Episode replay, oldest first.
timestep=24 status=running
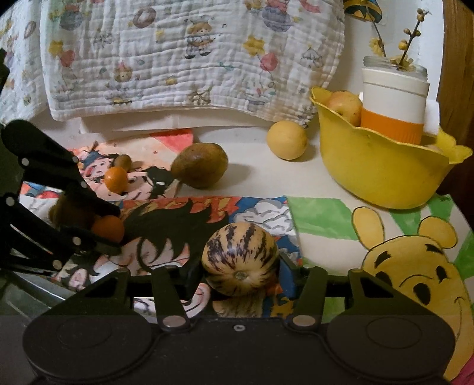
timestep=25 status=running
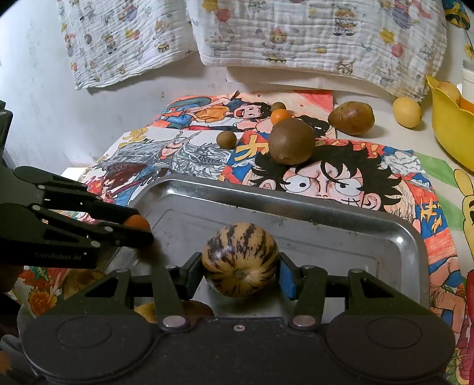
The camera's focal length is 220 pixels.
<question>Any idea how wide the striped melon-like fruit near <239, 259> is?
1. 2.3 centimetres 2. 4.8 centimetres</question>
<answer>2. 4.8 centimetres</answer>
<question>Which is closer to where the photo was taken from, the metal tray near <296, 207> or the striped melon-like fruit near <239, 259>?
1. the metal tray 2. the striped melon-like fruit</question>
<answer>2. the striped melon-like fruit</answer>
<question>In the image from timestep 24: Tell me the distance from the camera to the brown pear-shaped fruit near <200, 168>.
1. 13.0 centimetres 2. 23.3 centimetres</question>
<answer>2. 23.3 centimetres</answer>
